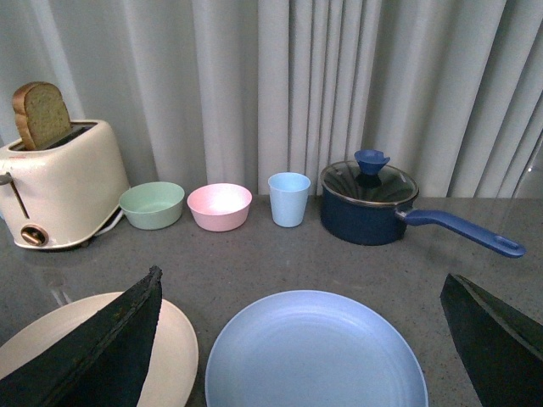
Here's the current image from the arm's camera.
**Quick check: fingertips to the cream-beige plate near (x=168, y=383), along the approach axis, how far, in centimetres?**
13.3

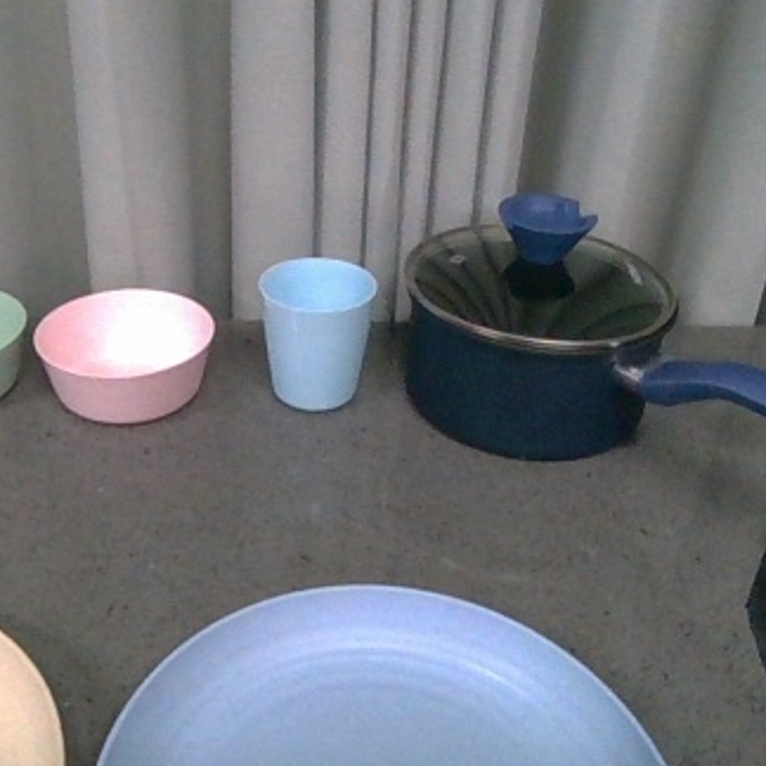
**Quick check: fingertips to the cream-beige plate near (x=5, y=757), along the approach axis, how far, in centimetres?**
16.7

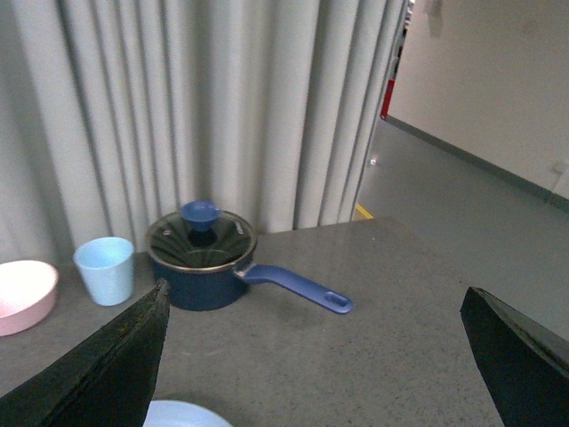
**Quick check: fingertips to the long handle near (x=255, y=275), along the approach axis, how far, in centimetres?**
31.5

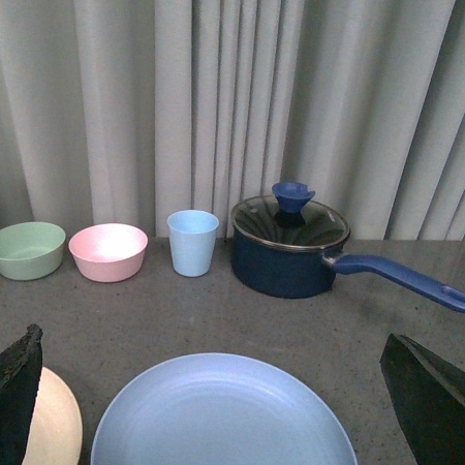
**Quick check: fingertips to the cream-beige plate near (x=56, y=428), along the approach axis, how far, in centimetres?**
16.7

